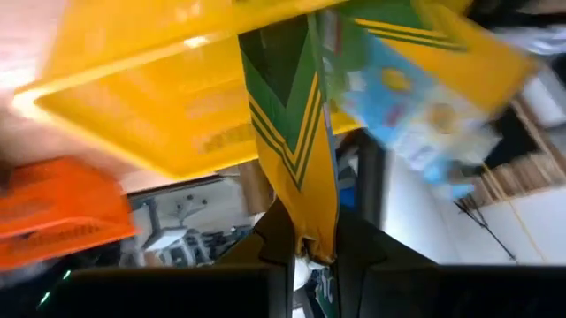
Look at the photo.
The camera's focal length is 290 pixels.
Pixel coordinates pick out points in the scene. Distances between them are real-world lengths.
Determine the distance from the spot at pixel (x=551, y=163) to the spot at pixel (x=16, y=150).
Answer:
301.8 cm
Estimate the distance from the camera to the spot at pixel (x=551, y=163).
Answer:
219.3 cm
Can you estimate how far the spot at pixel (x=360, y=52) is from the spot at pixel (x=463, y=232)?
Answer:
347.0 cm
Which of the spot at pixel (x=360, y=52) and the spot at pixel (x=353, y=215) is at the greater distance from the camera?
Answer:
The spot at pixel (x=360, y=52)
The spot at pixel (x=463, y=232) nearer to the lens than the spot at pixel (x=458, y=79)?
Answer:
No
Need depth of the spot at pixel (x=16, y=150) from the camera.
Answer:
20.9 cm
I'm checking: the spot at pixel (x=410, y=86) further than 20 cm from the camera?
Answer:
No
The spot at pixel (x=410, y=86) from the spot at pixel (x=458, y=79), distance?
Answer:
1.8 cm
